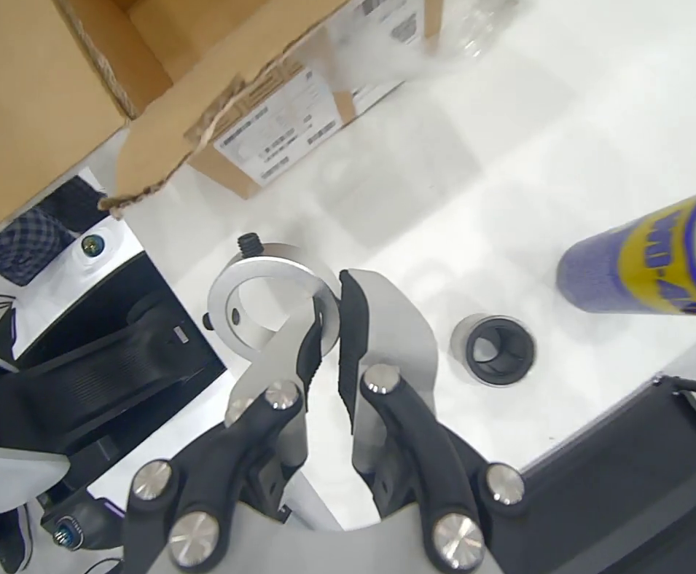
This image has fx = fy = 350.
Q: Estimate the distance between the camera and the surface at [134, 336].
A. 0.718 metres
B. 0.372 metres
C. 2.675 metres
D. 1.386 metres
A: A
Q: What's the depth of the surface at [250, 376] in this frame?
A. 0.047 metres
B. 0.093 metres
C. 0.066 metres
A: B
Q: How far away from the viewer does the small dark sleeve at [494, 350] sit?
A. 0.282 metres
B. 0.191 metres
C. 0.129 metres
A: A
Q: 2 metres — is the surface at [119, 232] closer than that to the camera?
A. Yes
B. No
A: A
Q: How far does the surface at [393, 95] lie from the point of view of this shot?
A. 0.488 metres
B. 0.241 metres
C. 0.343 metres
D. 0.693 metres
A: C
